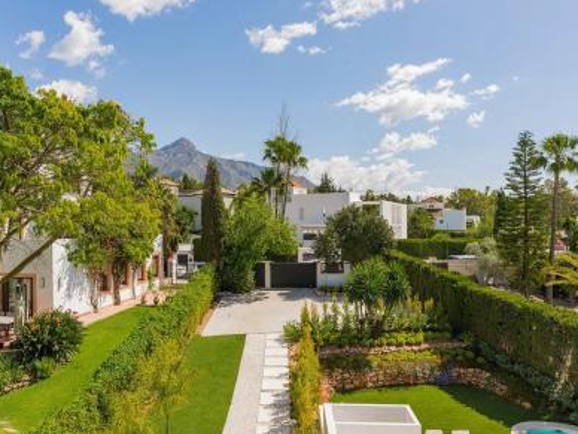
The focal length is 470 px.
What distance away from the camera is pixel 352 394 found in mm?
15332

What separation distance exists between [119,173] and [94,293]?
14628 millimetres

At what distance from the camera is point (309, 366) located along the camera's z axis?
41.1ft

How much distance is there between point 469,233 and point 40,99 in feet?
200

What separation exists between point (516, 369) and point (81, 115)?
15.3 meters

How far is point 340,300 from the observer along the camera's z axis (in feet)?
93.3

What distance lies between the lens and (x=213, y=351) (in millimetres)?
18109

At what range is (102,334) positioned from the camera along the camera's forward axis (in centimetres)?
1940

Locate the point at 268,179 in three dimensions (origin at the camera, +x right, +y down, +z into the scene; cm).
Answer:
(-181, -324, 4112)

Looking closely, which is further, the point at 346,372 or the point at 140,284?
the point at 140,284

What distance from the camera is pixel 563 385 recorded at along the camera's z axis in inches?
555

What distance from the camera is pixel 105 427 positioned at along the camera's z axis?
9.11m

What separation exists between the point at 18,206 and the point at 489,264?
3003 centimetres

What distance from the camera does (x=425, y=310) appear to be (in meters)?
20.7

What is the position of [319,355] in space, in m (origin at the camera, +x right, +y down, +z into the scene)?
(1.09, 5.03, 17.01)

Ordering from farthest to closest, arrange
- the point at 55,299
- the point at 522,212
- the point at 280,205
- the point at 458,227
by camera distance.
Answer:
the point at 458,227, the point at 280,205, the point at 522,212, the point at 55,299

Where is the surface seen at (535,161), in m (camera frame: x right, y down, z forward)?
(13.41, -2.99, 26.46)

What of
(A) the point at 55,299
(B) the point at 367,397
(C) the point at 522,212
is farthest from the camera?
(C) the point at 522,212

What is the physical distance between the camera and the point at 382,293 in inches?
736

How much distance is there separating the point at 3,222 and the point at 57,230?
1.17 m

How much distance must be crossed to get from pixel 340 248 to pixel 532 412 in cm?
1753

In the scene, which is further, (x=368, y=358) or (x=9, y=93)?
(x=368, y=358)

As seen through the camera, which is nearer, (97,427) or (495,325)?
(97,427)
